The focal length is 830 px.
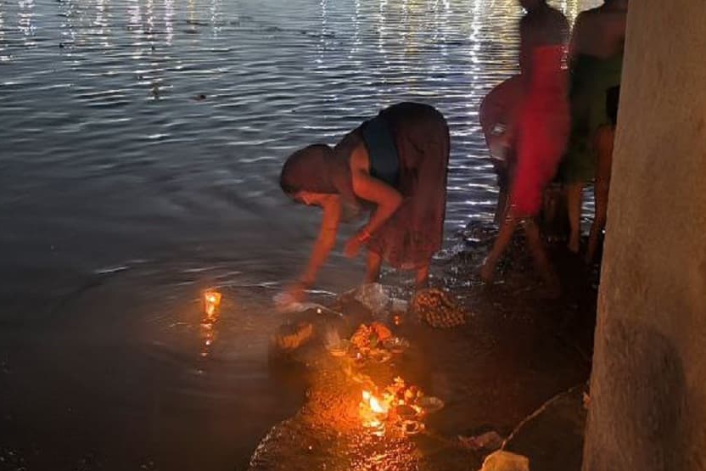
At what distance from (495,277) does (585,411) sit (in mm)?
2697

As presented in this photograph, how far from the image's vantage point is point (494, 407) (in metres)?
4.58

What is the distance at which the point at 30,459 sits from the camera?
4.18 meters

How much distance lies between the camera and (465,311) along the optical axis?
5.81m

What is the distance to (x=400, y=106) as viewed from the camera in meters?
5.15

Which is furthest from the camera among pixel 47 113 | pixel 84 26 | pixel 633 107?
pixel 84 26

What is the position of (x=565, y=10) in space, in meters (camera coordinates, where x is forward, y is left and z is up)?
(30.78, -7.93, 8.39)

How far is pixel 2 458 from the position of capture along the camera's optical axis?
4184 mm

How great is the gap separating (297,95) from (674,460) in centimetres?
1238

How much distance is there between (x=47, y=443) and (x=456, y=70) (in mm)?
14269

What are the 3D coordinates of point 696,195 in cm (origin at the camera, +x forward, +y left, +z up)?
(182, -75, 9)

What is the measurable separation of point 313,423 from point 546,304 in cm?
228

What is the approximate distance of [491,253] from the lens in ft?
21.0

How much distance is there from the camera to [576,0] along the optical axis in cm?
3584

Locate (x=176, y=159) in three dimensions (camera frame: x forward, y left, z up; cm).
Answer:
(972, 208, 89)

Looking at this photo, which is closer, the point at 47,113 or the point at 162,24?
the point at 47,113

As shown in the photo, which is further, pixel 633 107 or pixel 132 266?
pixel 132 266

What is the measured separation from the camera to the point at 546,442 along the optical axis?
141 inches

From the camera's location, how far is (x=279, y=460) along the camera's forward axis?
13.5 feet

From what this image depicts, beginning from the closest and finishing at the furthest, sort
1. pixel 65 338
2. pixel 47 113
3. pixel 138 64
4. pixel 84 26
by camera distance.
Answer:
1. pixel 65 338
2. pixel 47 113
3. pixel 138 64
4. pixel 84 26

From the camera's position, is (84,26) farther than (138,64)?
Yes

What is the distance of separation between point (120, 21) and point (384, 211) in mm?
19118

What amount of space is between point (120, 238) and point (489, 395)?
385cm
